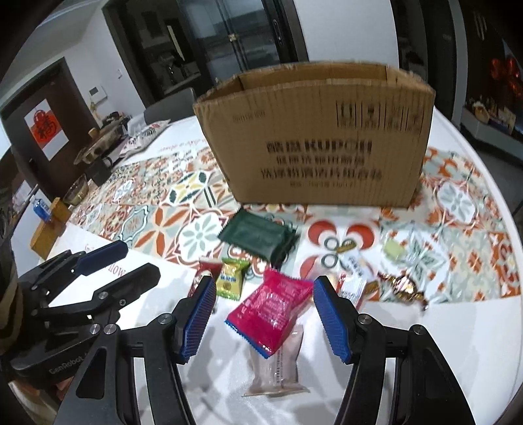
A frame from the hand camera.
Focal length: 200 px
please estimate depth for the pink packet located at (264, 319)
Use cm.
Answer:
15.4 cm
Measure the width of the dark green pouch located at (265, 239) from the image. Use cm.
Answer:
4.5 cm
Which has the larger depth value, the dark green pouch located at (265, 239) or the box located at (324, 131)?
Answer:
the dark green pouch
